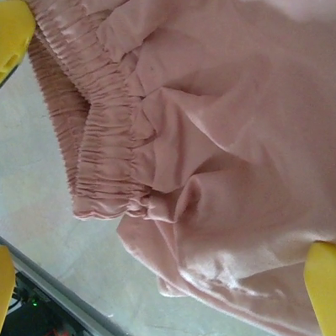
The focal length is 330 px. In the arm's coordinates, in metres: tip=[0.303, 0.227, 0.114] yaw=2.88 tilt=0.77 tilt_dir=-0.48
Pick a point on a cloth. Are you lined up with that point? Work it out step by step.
Cloth: pixel (249, 121)
Where the gripper would land if lowered vertically: (246, 199)
Gap right in the image: about -0.005 m
Gap up in the image: about 0.029 m
Image right, in the arm's axes = (cos(yaw), sin(yaw)) = (cos(2.88), sin(2.88)) = (-0.966, 0.259)
Image up, in the arm's axes = (-sin(yaw), cos(yaw)) = (-0.259, -0.966)
Move = gap right * image right + gap up * image up = -0.005 * (-0.966, 0.259) + 0.029 * (-0.259, -0.966) = (-0.003, -0.029) m
New position = tip + move = (0.303, 0.227) + (-0.003, -0.029) = (0.300, 0.198) m
Distance to move = sqrt((-0.003)^2 + (-0.029)^2) = 0.029 m
Lined up (within 0.02 m)? 0.029 >= 0.02, so no
